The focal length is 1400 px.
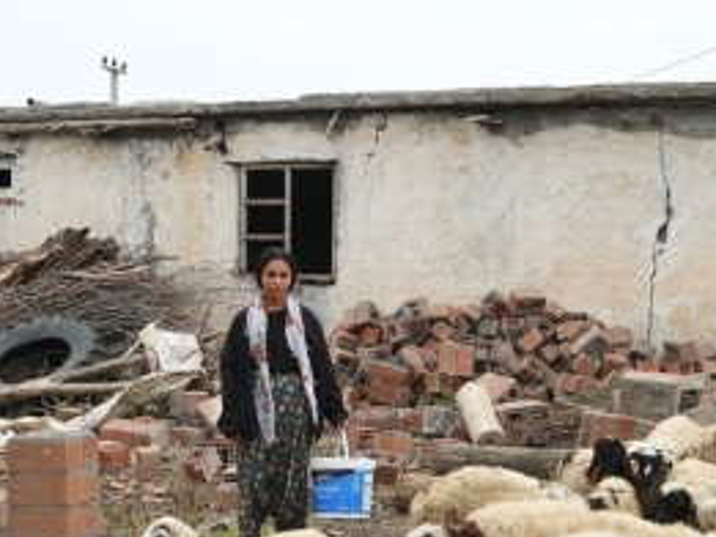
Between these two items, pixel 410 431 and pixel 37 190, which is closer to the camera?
pixel 410 431

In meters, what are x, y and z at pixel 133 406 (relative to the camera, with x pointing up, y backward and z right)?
(-1.46, -14.56, -2.37)

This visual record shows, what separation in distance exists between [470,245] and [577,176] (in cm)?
148

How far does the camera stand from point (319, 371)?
7468mm

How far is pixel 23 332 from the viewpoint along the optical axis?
1640cm

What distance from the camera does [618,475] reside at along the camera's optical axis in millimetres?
8376

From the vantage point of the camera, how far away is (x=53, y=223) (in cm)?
1849

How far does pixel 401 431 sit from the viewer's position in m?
13.2

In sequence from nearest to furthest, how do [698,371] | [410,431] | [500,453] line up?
1. [500,453]
2. [410,431]
3. [698,371]

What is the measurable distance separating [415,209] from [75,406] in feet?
16.4

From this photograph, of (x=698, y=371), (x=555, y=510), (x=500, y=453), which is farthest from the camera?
(x=698, y=371)

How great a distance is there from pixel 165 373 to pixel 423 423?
126 inches

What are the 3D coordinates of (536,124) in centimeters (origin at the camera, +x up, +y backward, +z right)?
(169, -1710, 208)

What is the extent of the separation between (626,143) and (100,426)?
23.9 ft

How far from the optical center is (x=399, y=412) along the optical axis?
46.0 ft

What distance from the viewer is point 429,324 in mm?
16106

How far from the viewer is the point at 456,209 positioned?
1730 cm

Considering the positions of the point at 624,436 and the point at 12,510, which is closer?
the point at 12,510

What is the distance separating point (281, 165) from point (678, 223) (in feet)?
15.8

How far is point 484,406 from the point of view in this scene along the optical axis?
13102 mm

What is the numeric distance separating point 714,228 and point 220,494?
8.67 meters

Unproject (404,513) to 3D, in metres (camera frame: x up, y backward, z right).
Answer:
(-1.79, -10.20, 0.34)

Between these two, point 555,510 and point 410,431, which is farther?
point 410,431
